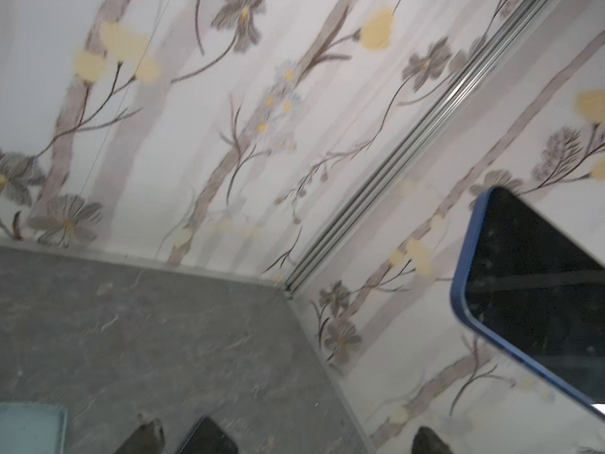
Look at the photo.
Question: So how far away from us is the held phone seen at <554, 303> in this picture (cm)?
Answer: 16.7 cm

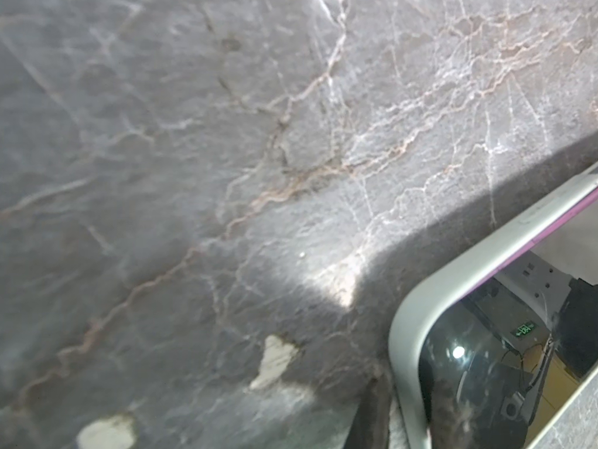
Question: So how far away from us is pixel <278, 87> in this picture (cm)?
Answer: 8.1 cm

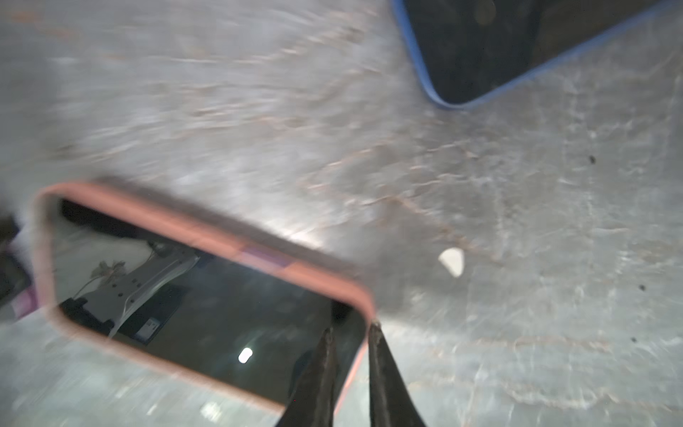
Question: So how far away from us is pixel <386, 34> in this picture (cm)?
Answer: 8.4 cm

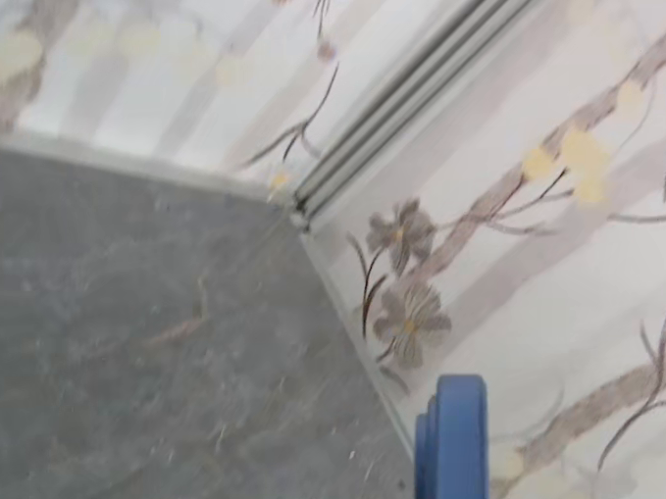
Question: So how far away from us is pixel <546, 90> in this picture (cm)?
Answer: 74.5 cm

